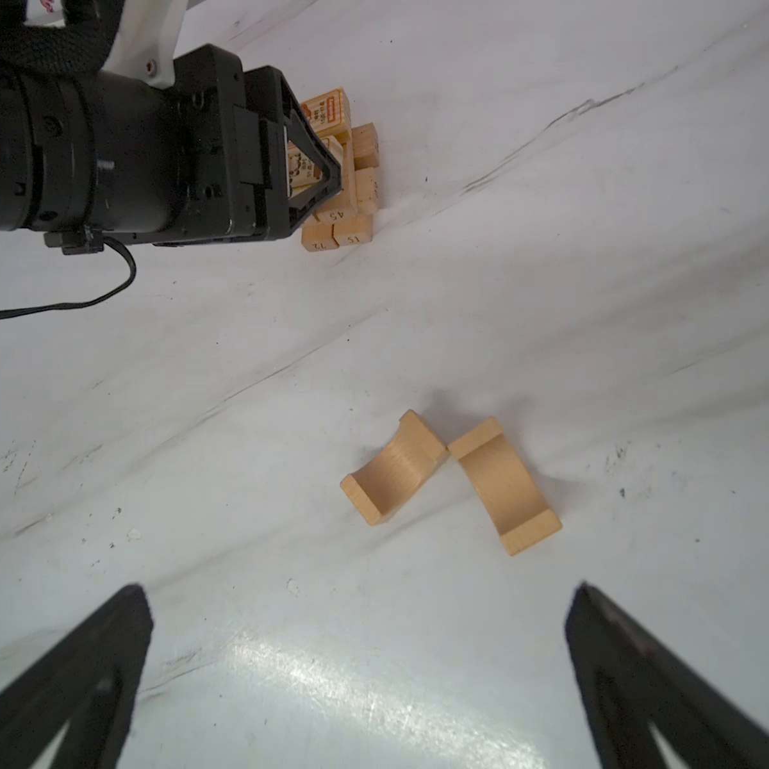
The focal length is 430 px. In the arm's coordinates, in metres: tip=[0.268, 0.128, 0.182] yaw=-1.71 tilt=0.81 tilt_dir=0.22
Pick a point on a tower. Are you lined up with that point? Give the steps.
Tower: pixel (345, 223)
Spot straight below the gripper: (453, 538)
Offset right in the image ≈ -0.060 m
Offset up in the image ≈ 0.196 m
Image right, in the arm's axes = (cos(yaw), sin(yaw)) = (cos(-1.71), sin(-1.71)) = (-0.139, -0.990)
Image up, in the arm's axes = (-sin(yaw), cos(yaw)) = (0.990, -0.139)
Move = offset right × image right + offset up × image up = -0.060 × (-0.139, -0.990) + 0.196 × (0.990, -0.139) = (0.202, 0.032) m
Goal = tip + move = (0.268, 0.128) + (0.202, 0.032) = (0.470, 0.160) m
Distance to move = √(0.202² + 0.032²) = 0.205 m
Lined up (within 0.02 m)? 0.205 ≥ 0.02, so no
